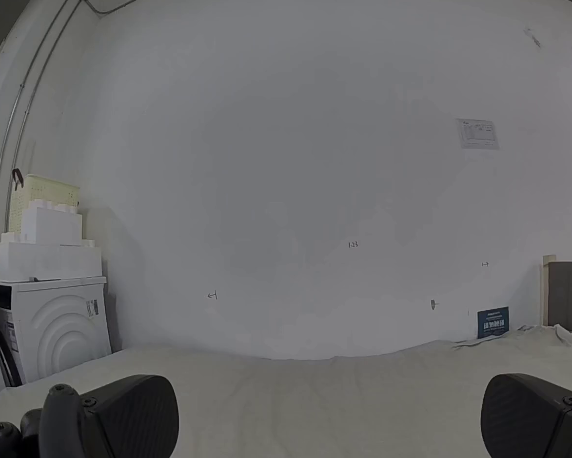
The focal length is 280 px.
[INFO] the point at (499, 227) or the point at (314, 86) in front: the point at (499, 227)
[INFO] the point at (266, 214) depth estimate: 1.217m
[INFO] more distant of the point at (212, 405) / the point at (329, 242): the point at (329, 242)
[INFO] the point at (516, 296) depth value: 0.950m
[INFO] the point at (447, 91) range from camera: 1.118m
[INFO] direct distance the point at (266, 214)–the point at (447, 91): 1.088m
